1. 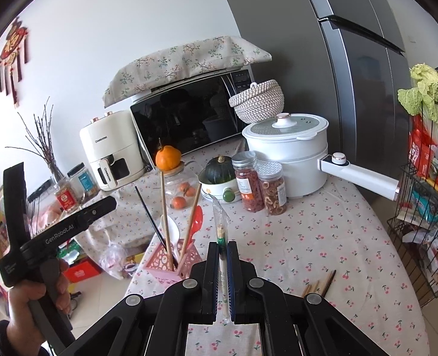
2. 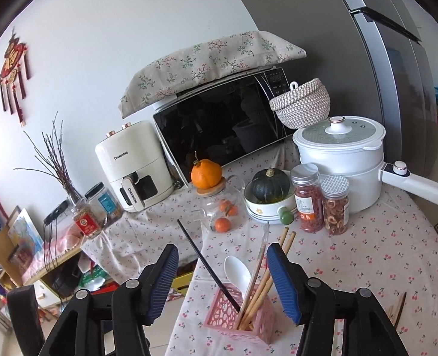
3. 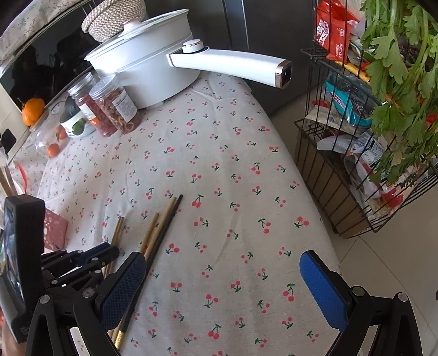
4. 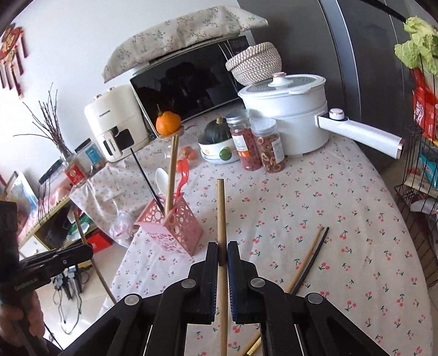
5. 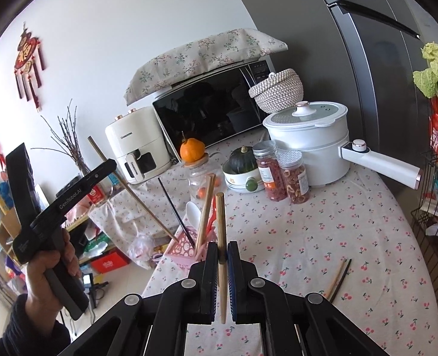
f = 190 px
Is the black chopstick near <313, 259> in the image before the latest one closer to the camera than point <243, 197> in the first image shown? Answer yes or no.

Yes

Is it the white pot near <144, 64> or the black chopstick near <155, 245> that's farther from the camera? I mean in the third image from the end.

The white pot

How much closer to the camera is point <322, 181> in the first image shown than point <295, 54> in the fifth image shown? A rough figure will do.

18 cm

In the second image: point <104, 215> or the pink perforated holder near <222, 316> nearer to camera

The pink perforated holder near <222, 316>

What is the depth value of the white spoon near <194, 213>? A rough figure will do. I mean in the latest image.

33 cm

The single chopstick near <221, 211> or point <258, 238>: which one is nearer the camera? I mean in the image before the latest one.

The single chopstick near <221, 211>

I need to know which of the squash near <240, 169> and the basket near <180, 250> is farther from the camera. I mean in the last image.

The squash

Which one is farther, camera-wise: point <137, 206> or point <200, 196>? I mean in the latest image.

Point <137, 206>

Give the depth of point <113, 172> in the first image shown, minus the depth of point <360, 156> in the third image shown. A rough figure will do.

40 cm

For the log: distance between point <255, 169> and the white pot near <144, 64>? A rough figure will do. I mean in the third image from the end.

27 cm

